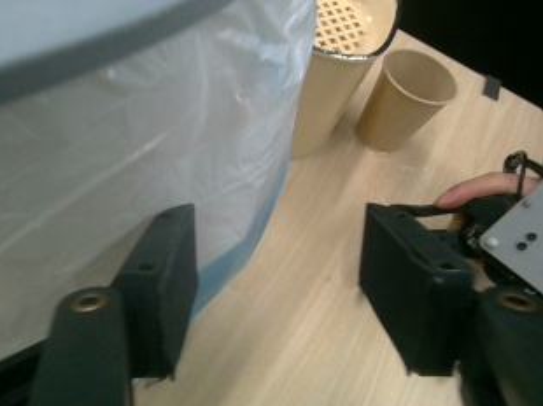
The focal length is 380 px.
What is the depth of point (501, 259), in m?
0.22
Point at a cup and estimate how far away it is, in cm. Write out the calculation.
Location: (396, 109)
Edges: (387, 151), (428, 57)
Apparent size = sqrt((428 - 387)^2 + (151 - 57)^2) = 103 px
Actual size ≈ 9.6 cm
Distance from the camera = focal length * actual size / apparent size = 380 * 9.6 / 103 = 35.4 cm
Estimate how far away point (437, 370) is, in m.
0.08
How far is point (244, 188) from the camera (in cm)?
11.2
